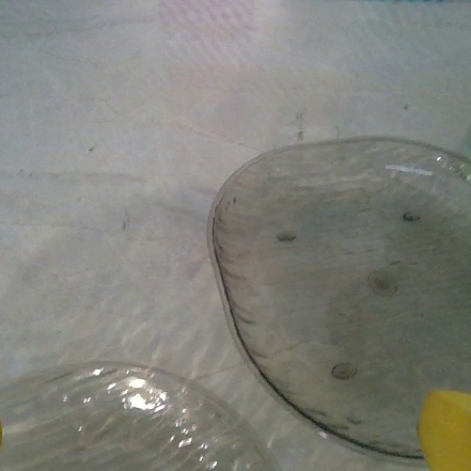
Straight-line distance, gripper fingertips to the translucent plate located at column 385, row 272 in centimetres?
12.2 cm
